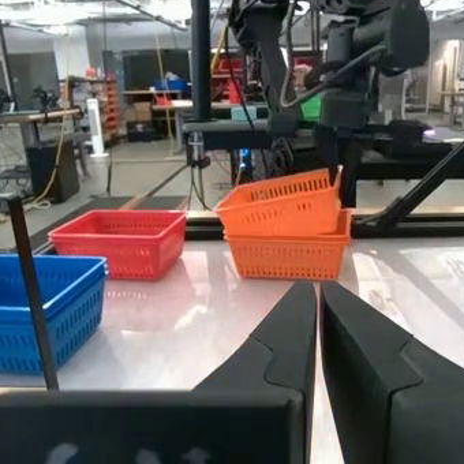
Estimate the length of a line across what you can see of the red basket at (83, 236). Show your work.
Physical size ~ 16.0 cm
Edges: (55, 244), (183, 244)
Size in pixels = 183 - 55 = 128 px
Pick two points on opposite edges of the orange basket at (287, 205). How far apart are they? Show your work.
Physical size ~ 14.9 cm
Edges: (218, 216), (338, 199)
Size in pixels = sqrt((338 - 218)**2 + (216 - 199)**2) = 121 px
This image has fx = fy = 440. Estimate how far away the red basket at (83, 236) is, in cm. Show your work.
Distance = focal length * physical size / size in pixels = 440 * 16.0 / 128 = 55.0 cm
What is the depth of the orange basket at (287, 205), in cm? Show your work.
Distance = focal length * physical size / size in pixels = 440 * 14.9 / 121 = 54.2 cm
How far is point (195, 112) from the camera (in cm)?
111.7
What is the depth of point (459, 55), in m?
3.660
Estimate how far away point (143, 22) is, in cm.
394.8
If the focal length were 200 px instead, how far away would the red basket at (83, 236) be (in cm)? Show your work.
Distance = focal length * physical size / size in pixels = 200 * 16.0 / 128 = 25.0 cm
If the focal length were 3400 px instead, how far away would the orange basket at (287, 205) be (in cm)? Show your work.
Distance = focal length * physical size / size in pixels = 3400 * 14.9 / 121 = 418.7 cm
